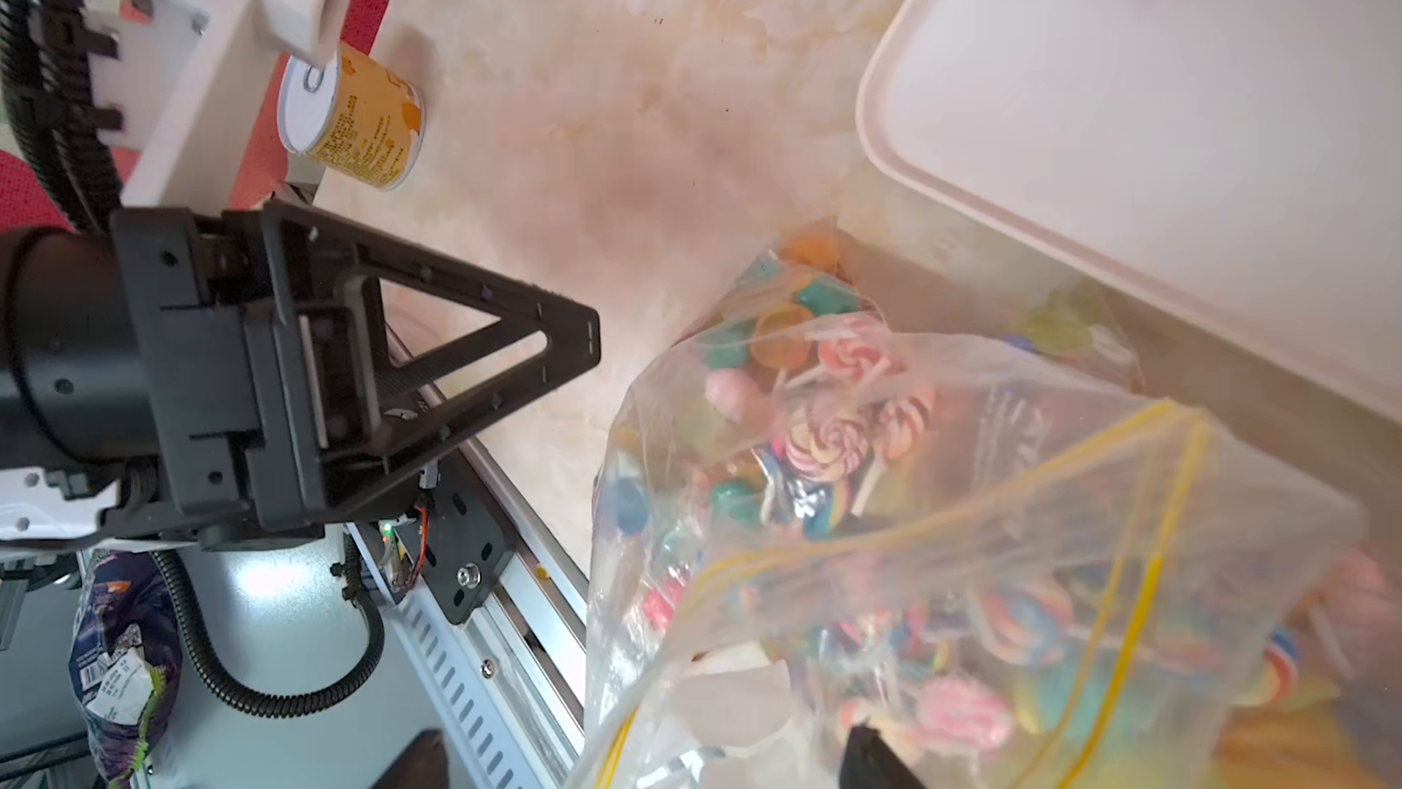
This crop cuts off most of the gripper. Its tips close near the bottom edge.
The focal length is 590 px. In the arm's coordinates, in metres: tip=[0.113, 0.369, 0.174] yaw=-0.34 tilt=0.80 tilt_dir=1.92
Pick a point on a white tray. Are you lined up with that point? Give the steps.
White tray: pixel (1188, 101)
Going straight down, the gripper lands at: (864, 620)
Offset right in the image ≈ 0.104 m
Offset up in the image ≈ 0.159 m
Image right, in the arm's axes = (cos(yaw), sin(yaw)) = (cos(-0.34), sin(-0.34)) = (0.943, -0.333)
Image up, in the arm's axes = (-sin(yaw), cos(yaw)) = (0.333, 0.943)
Move = offset right × image right + offset up × image up = 0.104 × (0.943, -0.333) + 0.159 × (0.333, 0.943) = (0.151, 0.115) m
Target = tip + move = (0.113, 0.369) + (0.151, 0.115) = (0.264, 0.484) m
Distance to move = √(0.151² + 0.115²) = 0.190 m
Lined up (within 0.02 m)? 0.190 ≥ 0.02, so no
